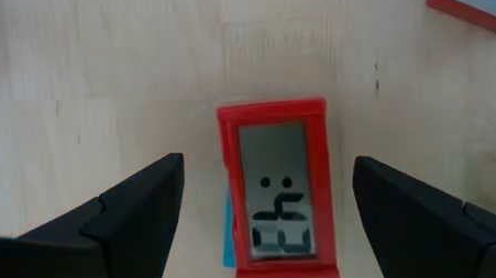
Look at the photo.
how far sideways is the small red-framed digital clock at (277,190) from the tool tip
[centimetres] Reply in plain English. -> 0.4 cm right or so.
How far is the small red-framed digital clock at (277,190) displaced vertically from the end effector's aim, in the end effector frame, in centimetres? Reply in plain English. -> Approximately 1.1 cm down.
